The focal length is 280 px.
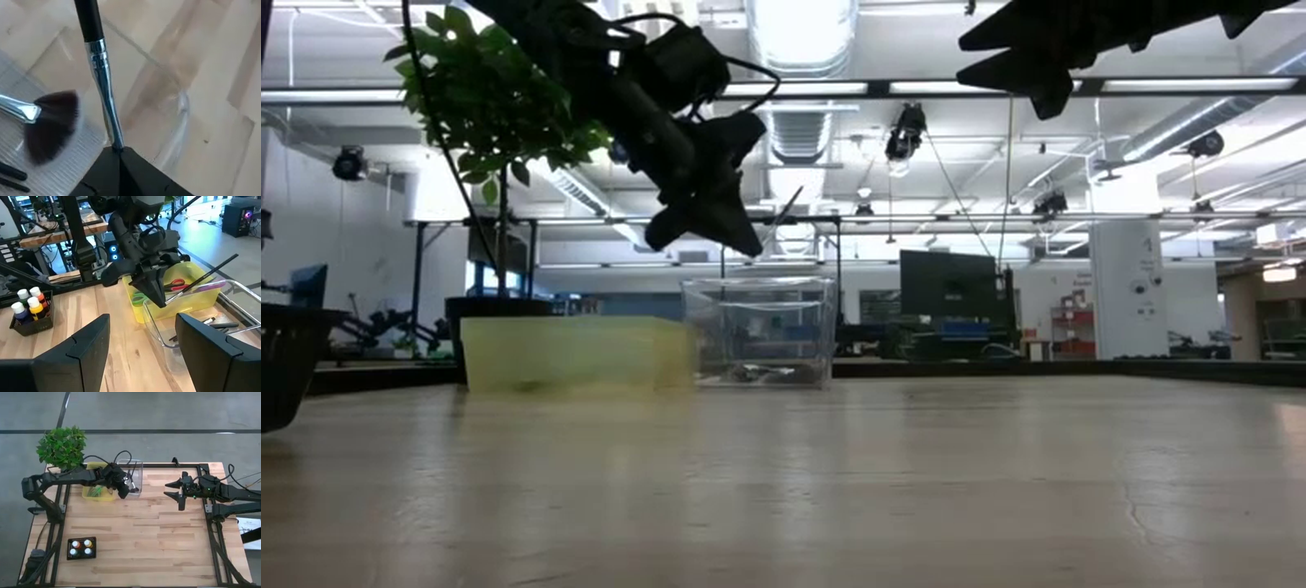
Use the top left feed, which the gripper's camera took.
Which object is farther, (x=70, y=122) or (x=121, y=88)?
(x=121, y=88)

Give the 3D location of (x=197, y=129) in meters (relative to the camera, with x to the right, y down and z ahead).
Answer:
(0.069, 0.033, 0.298)

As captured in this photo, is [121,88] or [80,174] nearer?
[80,174]

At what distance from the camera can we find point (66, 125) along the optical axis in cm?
22.6

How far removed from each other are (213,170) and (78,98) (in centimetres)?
15.6

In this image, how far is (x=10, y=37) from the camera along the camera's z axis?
0.25 m

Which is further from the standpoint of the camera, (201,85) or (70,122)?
(201,85)

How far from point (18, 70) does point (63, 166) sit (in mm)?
95

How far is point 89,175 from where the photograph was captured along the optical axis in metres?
0.08

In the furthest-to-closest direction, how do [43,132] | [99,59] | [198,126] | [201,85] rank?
[201,85], [198,126], [43,132], [99,59]

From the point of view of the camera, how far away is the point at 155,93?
29.3cm

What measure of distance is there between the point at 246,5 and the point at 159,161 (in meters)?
0.28

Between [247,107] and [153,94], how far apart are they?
123 mm

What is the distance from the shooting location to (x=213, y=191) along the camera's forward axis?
0.28 metres

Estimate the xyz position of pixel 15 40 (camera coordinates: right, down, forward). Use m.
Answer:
(-0.109, -0.054, 0.249)

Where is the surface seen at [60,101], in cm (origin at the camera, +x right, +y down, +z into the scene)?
(-6.0, 0.3, 22.9)

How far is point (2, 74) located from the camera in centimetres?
23.0

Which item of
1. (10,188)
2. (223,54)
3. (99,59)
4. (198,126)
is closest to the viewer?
(99,59)

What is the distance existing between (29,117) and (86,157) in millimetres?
59

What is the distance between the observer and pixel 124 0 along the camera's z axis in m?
0.33

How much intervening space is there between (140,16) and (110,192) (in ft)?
0.94

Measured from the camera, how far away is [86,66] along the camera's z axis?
0.889ft

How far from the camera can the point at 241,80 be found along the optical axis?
353mm
